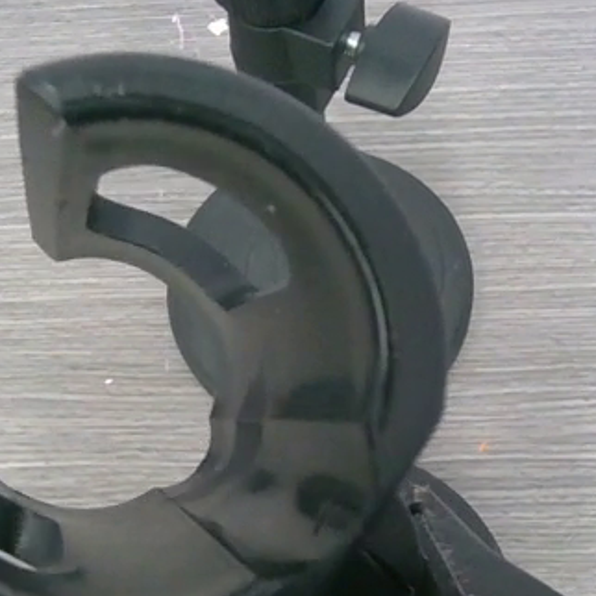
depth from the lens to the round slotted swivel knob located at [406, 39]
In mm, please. 161 mm
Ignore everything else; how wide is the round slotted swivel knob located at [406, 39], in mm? 18 mm
